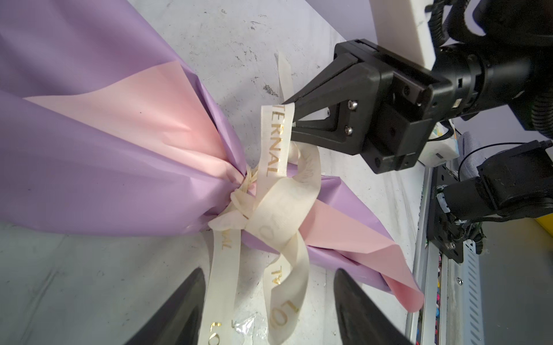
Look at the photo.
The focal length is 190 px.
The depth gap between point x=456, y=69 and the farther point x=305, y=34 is 297 mm.
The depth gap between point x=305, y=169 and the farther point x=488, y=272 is 193 mm.
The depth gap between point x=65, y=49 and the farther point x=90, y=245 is 25 mm.
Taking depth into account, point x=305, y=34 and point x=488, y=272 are 559 mm apart.
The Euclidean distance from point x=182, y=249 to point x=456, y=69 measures 255 mm.
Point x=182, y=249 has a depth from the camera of 179 mm.
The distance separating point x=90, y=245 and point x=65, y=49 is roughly 134 mm.
